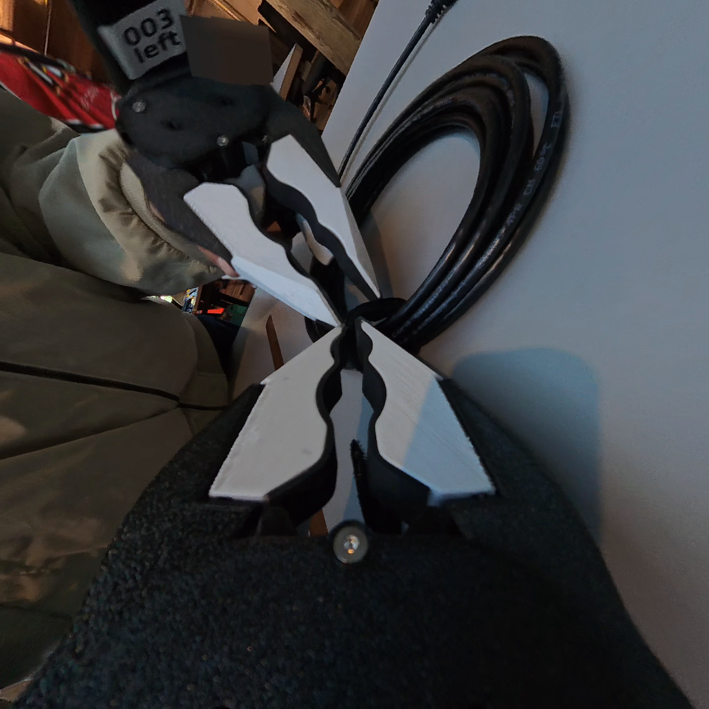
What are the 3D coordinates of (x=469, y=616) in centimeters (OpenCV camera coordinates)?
(1.7, 3.8, 4.3)

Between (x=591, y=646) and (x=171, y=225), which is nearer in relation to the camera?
(x=591, y=646)

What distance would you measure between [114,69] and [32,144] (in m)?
0.260

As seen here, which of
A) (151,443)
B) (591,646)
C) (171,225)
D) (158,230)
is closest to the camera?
(591,646)

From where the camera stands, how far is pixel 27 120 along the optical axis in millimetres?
301

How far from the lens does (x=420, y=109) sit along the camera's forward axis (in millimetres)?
200

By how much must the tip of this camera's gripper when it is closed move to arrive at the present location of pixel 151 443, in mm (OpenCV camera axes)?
(-238, 120, 199)

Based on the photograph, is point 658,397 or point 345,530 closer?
point 345,530

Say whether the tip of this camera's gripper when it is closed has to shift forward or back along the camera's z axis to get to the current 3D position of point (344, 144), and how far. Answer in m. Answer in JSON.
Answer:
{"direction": "forward", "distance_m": 0.206}

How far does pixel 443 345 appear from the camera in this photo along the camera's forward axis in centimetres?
14.5

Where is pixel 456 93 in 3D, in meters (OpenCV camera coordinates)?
(0.058, -0.149, 0.170)

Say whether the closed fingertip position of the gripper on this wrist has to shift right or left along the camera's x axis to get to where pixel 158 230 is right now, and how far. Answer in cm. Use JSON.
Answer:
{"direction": "left", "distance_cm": 16.4}

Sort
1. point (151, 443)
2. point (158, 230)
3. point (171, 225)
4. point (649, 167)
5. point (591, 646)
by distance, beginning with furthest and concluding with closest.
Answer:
1. point (151, 443)
2. point (158, 230)
3. point (171, 225)
4. point (649, 167)
5. point (591, 646)

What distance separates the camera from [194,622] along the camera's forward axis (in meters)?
0.043

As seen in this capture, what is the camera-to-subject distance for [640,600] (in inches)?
2.83

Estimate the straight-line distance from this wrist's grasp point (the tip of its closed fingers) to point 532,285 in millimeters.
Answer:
80

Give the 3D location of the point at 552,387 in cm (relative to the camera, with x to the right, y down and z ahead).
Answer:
(6.7, 1.1, 10.0)

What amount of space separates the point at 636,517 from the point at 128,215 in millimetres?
347

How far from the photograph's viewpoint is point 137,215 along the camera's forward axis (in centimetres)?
24.5

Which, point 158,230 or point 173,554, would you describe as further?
point 158,230

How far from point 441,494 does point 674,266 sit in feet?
0.301

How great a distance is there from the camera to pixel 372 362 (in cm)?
10.4

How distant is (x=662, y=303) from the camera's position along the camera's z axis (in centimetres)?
8.3

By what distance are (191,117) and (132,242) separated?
0.155 m

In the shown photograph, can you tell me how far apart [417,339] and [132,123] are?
0.175 meters

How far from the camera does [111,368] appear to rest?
0.331 meters

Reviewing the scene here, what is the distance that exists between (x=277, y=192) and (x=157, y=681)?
181 mm
